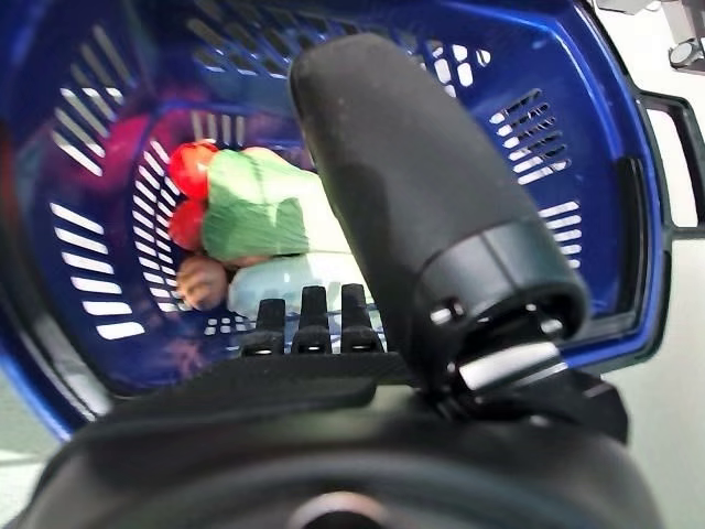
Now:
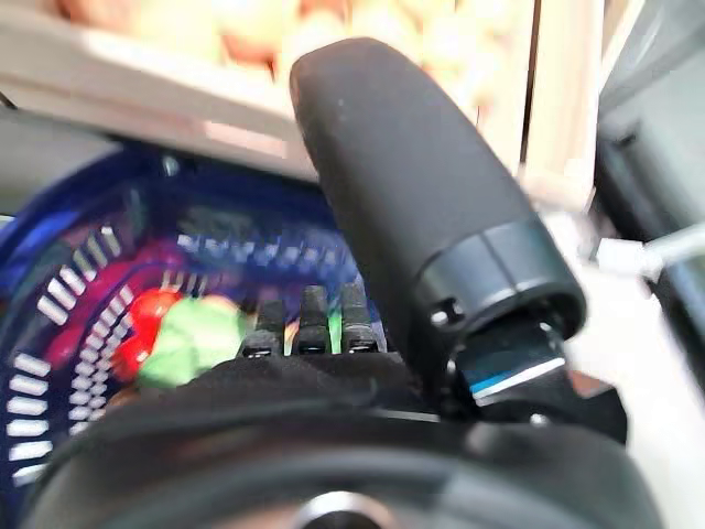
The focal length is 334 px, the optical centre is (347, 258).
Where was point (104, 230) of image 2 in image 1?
[99, 34]
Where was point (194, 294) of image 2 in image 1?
[233, 142]
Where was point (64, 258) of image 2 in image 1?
[61, 70]
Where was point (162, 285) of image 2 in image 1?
[195, 135]
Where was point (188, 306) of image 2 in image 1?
[231, 158]
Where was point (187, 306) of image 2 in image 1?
[230, 158]
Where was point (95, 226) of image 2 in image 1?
[85, 23]
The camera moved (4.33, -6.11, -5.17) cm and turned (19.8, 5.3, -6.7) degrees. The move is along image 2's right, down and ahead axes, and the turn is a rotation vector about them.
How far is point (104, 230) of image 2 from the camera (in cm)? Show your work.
Same point in image 1: (99, 34)
Lens distortion: small
Corrected for the turn = (99, 34) rotated by (-19.8, -5.3, 6.7) degrees = (114, 141)
Disparity in y = 141 - 230 = -89 px
Pixels from centre = 141 - 258 = -117 px
Depth = (focal length · move down - pixels from centre · move ahead) / disparity = (334 · (-6.11) - (-117) · (-5.17)) / (-89) = (-2040.74 - 604.89) / (-89) = -2645.63 / (-89) = 29.7 cm
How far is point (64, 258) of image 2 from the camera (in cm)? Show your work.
Same point in image 1: (61, 70)
Lens distortion: small
Corrected for the turn = (61, 70) rotated by (-19.8, -5.3, 6.7) degrees = (65, 163)
Disparity in y = 163 - 258 = -95 px
Pixels from centre = 163 - 258 = -95 px
Depth = (focal length · move down - pixels from centre · move ahead) / disparity = (334 · (-6.11) - (-95) · (-5.17)) / (-95) = (-2040.74 - 491.15) / (-95) = -2531.89 / (-95) = 26.7 cm
